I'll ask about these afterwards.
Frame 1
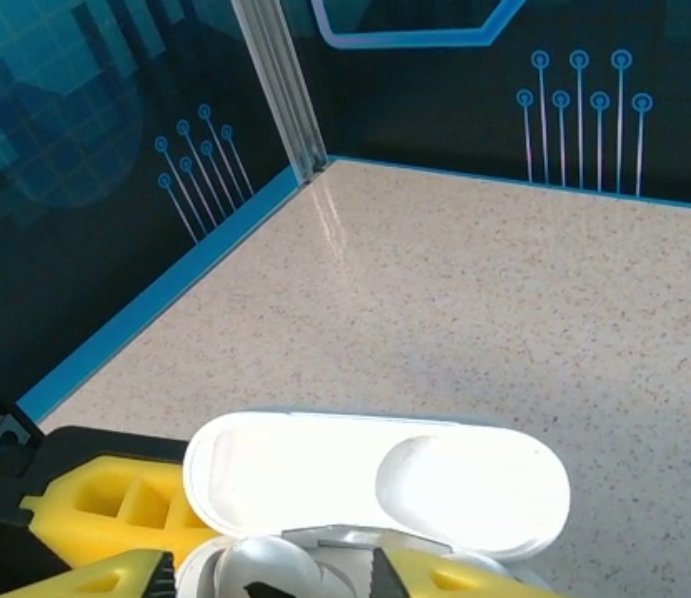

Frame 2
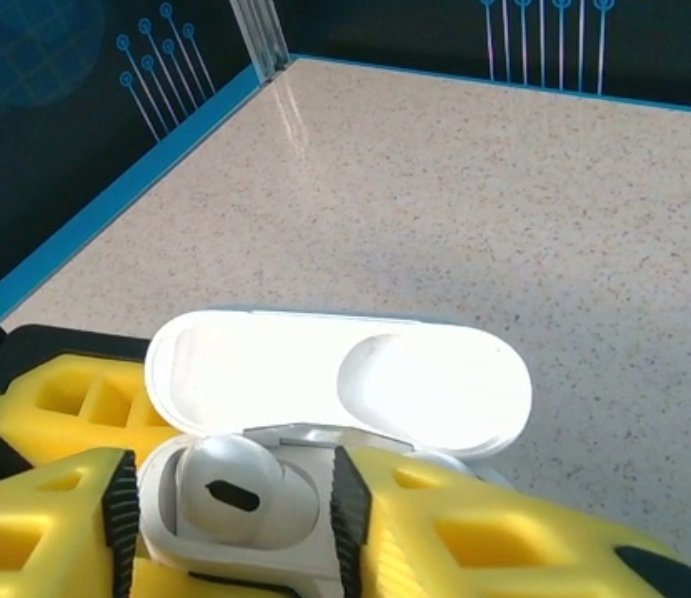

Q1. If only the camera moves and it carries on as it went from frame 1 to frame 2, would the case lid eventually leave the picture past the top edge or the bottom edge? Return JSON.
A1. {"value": "the top edge"}

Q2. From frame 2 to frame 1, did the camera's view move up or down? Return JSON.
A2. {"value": "up"}

